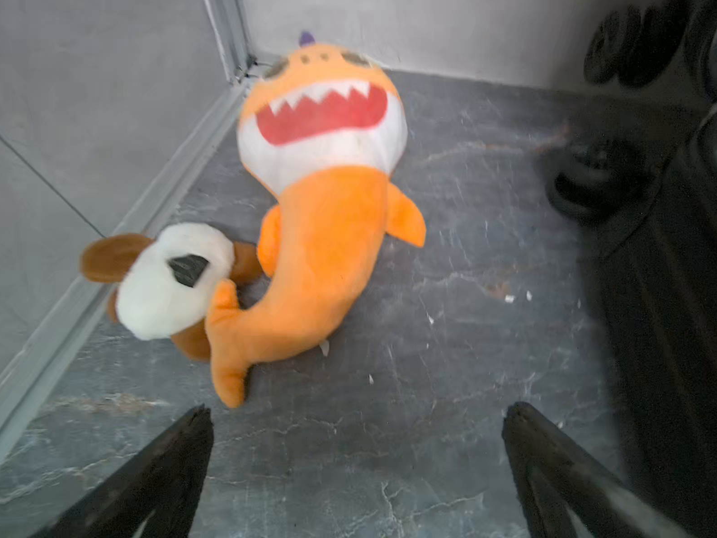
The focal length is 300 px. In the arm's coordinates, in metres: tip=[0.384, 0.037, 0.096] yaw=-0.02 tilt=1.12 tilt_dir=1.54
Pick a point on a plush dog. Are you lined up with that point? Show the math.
Plush dog: at (169, 277)
Going straight down, the gripper lands at: (355, 459)
Error right in the picture ≈ -0.107 m
Error up in the picture ≈ 0.078 m
Picture right, in the arm's axes = (cos(yaw), sin(yaw)) = (cos(-0.02), sin(-0.02)) = (1.000, -0.020)
Picture up, in the arm's axes = (-sin(yaw), cos(yaw)) = (0.020, 1.000)
Move = error right × picture right + error up × picture up = -0.107 × (1.000, -0.020) + 0.078 × (0.020, 1.000) = (-0.105, 0.080) m
Target = tip + move = (0.384, 0.037) + (-0.105, 0.080) = (0.279, 0.117) m
Distance to move = √((-0.105)² + 0.080²) = 0.132 m
Lined up (within 0.02 m)? 0.132 ≥ 0.02, so no
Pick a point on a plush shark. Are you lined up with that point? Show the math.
Plush shark: at (324, 206)
Going straight down, the gripper lands at: (355, 459)
Error right in the picture ≈ -0.018 m
Error up in the picture ≈ 0.103 m
Picture right, in the arm's axes = (cos(yaw), sin(yaw)) = (cos(-0.02), sin(-0.02)) = (1.000, -0.020)
Picture up, in the arm's axes = (-sin(yaw), cos(yaw)) = (0.020, 1.000)
Move = error right × picture right + error up × picture up = -0.018 × (1.000, -0.020) + 0.103 × (0.020, 1.000) = (-0.016, 0.103) m
Target = tip + move = (0.384, 0.037) + (-0.016, 0.103) = (0.368, 0.140) m
Distance to move = √((-0.016)² + 0.103²) = 0.104 m
Lined up (within 0.02 m)? 0.104 ≥ 0.02, so no
